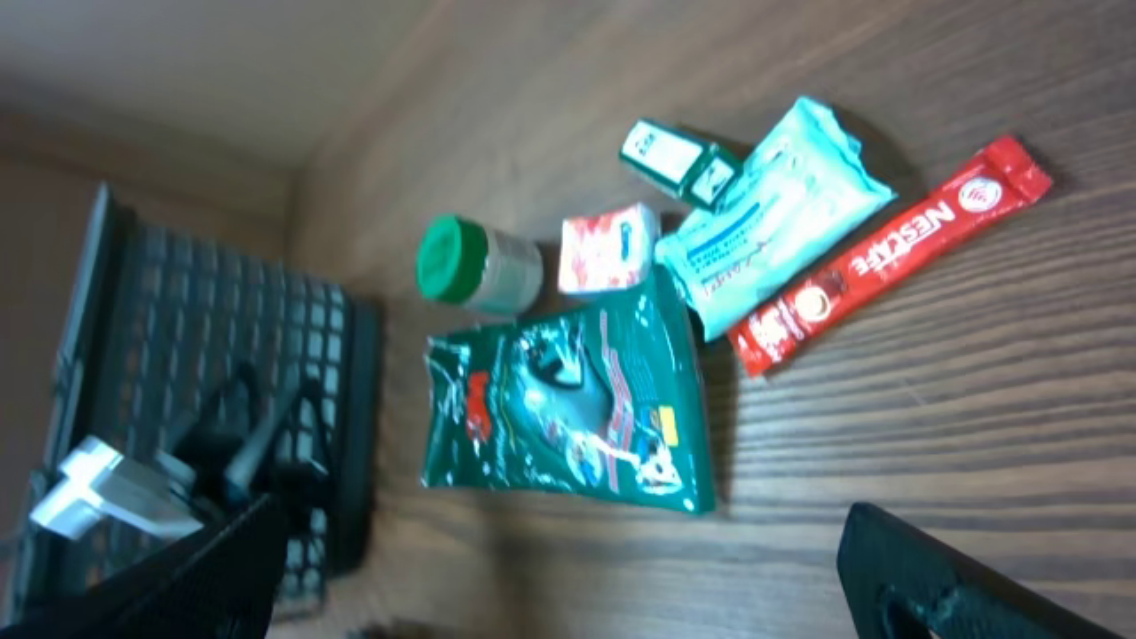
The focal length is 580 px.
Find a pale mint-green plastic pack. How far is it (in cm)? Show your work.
Position in the image: (803, 196)
Opposite edges: (678, 281), (856, 140)
Size in pixels = √((856 - 678)² + (281 - 140)²) = 227 px
Real size ≈ 11.2 cm
Depth = focal length × real size / size in pixels = 580 × 11.2 / 227 = 28.6 cm
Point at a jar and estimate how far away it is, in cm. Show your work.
Position in the image: (480, 265)
Opposite edges: (420, 252), (542, 280)
Size in pixels = √((542 - 420)² + (280 - 252)²) = 125 px
Real size ≈ 9.8 cm
Depth = focal length × real size / size in pixels = 580 × 9.8 / 125 = 45.5 cm
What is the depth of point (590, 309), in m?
0.40
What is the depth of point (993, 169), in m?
0.24
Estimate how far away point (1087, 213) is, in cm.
22.6
